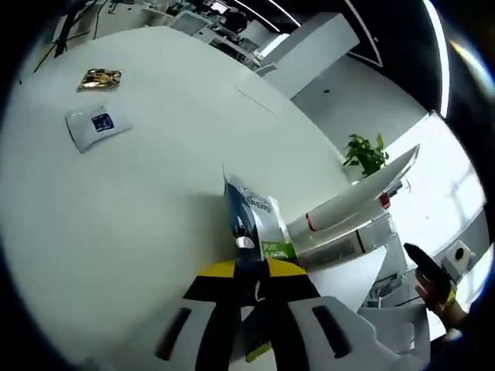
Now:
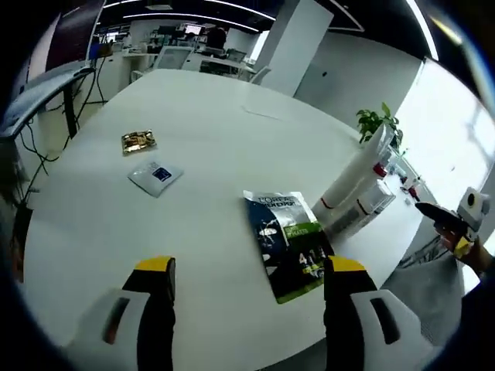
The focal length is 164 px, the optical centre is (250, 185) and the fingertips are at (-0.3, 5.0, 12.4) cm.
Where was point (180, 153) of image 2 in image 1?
[139, 104]
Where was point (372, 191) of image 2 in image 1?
[377, 227]
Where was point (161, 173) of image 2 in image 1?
[102, 120]
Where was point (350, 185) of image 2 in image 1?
[348, 210]
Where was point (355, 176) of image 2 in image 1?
[359, 203]
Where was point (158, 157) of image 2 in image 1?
[110, 102]
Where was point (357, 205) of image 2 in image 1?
[356, 238]
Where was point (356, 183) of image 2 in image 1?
[357, 211]
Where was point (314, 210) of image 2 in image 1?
[291, 227]
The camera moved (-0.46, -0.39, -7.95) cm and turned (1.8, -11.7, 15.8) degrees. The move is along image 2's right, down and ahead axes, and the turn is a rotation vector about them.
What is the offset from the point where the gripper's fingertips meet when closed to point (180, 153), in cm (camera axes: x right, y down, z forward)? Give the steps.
In image 1: (139, 104)
Lens distortion: too large to triangulate
Depth ≈ 25.5 cm
Right of the camera ≈ -11.8 cm
Down from the camera ≈ -5.4 cm
Offset = (right, down, depth) - fingertips = (-11.8, -5.4, 25.5) - (-0.3, 5.0, 12.4) = (-11.5, -10.4, 13.1) cm
Between the fingers? no
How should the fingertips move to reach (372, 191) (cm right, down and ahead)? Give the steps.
In image 1: (377, 227)
Lens distortion: too large to triangulate
Depth ≈ 17.2 cm
Right of the camera ≈ 16.0 cm
Down from the camera ≈ 0.8 cm
Offset = (right, down, depth) - fingertips = (16.0, 0.8, 17.2) - (-0.3, 5.0, 12.4) = (16.3, -4.2, 4.8) cm
Between the fingers? no
